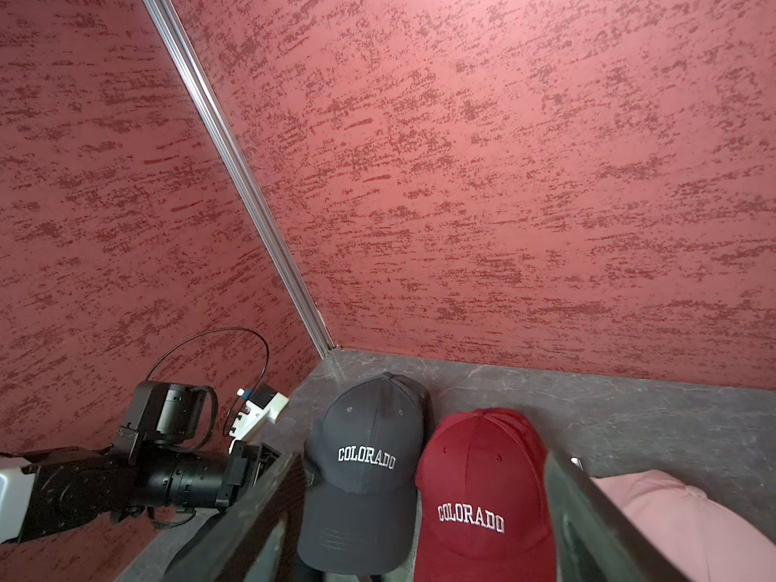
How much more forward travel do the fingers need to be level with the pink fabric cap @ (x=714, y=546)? Around 4 in to go.
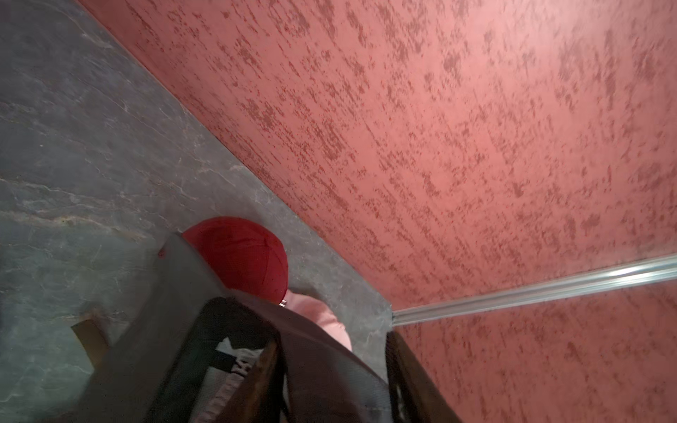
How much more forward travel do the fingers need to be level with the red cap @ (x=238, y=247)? Around 9 in to go.
